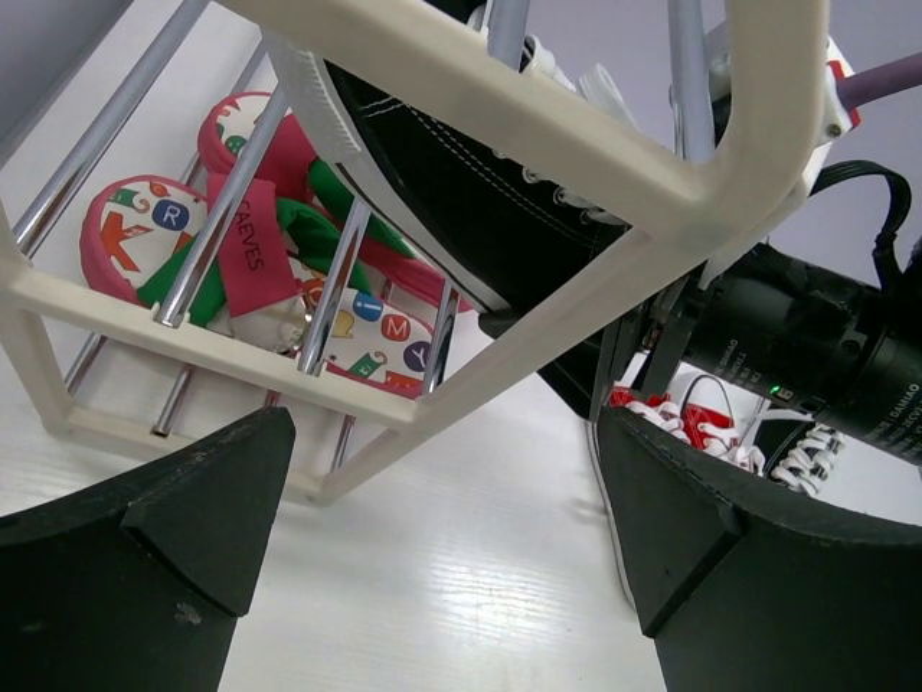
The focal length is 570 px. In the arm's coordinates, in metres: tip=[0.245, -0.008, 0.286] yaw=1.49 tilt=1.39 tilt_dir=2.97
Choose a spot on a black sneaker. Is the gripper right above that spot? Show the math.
Black sneaker: pixel (500, 229)
Spot straight below the gripper: (271, 552)
Gap right in the image: about 0.039 m
Gap up in the image: about 0.099 m
Image right, in the arm's axes = (cos(yaw), sin(yaw)) = (cos(1.49), sin(1.49)) = (0.081, 0.997)
Image up, in the arm's axes = (-sin(yaw), cos(yaw)) = (-0.997, 0.081)
Move = gap right * image right + gap up * image up = 0.039 * (0.081, 0.997) + 0.099 * (-0.997, 0.081) = (-0.096, 0.047) m
Target = tip + move = (0.245, -0.008) + (-0.096, 0.047) = (0.149, 0.039) m
Distance to move = sqrt((-0.096)^2 + 0.047^2) = 0.107 m
Lined up (within 0.02 m)? 0.107 >= 0.02, so no
